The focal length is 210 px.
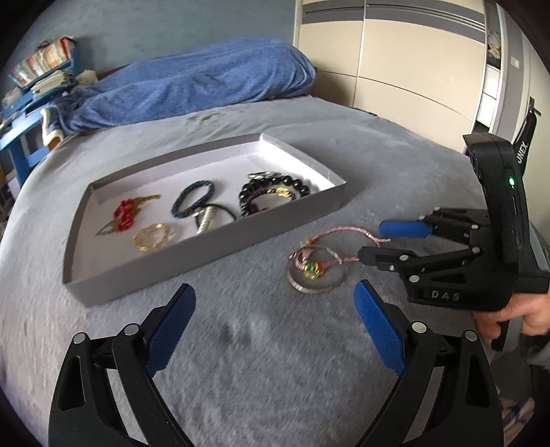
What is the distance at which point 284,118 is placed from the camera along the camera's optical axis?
23.14 inches

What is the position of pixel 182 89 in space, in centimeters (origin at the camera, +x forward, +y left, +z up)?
(72.1, 40.4, 60.0)

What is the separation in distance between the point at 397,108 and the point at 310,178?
4.237 feet

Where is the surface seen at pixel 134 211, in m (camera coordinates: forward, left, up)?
(0.221, 0.174, 0.019)

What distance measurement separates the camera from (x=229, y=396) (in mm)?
97

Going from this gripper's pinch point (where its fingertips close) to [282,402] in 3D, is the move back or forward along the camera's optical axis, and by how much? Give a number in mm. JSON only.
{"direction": "back", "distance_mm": 35}

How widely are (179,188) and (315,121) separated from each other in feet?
1.58

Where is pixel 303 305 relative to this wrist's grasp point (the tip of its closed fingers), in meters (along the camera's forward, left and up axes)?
(0.019, -0.021, -0.024)

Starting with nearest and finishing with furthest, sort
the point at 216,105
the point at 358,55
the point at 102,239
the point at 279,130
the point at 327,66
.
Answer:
the point at 102,239, the point at 279,130, the point at 216,105, the point at 358,55, the point at 327,66

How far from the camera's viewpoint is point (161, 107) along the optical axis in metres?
0.71

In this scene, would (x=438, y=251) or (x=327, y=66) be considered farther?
(x=327, y=66)

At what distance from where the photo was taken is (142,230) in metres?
0.19

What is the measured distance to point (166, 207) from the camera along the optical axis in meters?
0.23

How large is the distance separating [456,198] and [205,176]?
1.442 feet

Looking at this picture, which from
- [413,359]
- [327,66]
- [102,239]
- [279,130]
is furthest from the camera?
[327,66]

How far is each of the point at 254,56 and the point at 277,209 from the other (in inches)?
41.42

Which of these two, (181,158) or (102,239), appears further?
(181,158)

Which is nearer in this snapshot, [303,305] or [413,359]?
[413,359]

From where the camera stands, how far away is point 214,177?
0.928ft

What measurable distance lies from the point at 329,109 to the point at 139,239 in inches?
32.66

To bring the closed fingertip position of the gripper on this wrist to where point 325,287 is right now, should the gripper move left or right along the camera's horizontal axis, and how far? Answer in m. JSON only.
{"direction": "right", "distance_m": 0.040}

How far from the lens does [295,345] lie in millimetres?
126

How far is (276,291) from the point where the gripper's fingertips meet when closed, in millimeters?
32

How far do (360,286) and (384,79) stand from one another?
152.8cm

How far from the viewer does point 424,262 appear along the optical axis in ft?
0.40

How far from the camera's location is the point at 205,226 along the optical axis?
0.20m

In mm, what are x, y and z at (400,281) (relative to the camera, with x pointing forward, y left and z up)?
(164, -114, -50)
